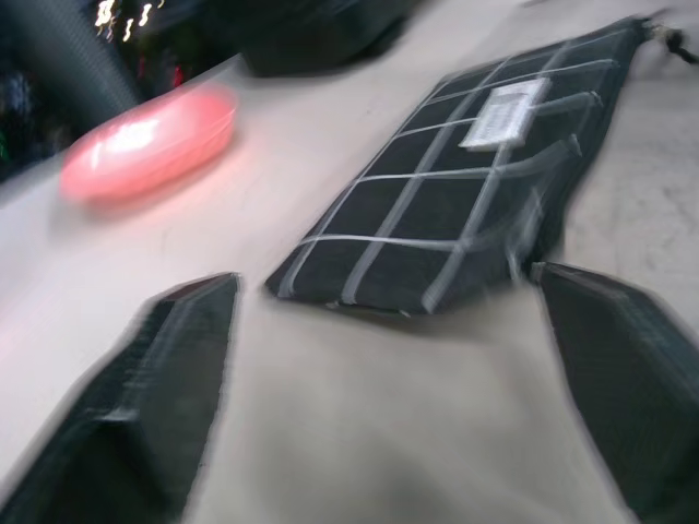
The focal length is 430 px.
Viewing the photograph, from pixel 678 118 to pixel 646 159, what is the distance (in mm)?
37

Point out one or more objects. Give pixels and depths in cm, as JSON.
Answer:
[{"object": "pouch", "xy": [459, 197], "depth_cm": 17.4}]

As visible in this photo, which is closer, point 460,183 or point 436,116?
point 460,183

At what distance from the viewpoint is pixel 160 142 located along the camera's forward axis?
397mm

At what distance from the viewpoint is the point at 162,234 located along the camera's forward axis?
10.85 inches

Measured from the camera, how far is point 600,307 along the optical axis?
0.244ft

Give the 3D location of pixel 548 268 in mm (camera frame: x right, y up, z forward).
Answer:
(45, -1, 97)

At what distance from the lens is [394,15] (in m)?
0.428

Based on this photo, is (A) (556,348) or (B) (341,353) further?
(B) (341,353)

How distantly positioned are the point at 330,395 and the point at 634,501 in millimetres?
91

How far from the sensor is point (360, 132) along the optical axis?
0.971ft

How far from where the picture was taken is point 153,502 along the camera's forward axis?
6.3 cm

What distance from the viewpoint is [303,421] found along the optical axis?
13.6 cm

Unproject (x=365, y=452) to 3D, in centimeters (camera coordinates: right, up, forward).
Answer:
(0.5, -5.5, 12.6)

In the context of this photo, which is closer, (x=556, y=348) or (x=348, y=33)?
(x=556, y=348)

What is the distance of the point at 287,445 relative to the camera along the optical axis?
13.1 cm

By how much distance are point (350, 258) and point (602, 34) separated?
197 millimetres

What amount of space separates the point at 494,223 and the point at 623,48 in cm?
14.9
